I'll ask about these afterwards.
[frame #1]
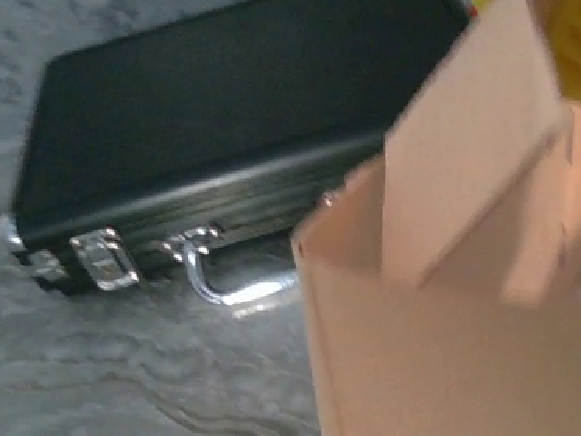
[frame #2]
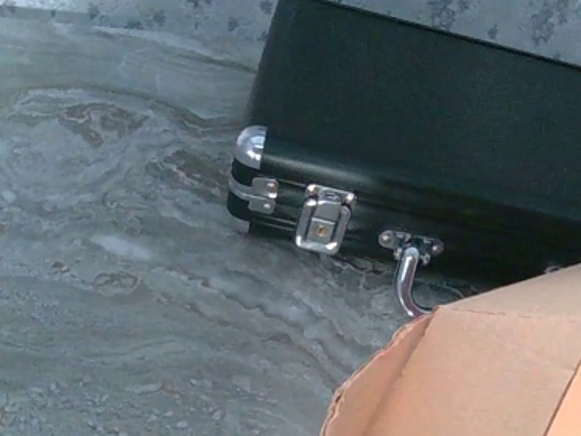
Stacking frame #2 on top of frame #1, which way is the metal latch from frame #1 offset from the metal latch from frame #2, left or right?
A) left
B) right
A
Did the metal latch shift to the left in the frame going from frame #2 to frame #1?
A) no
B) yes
B
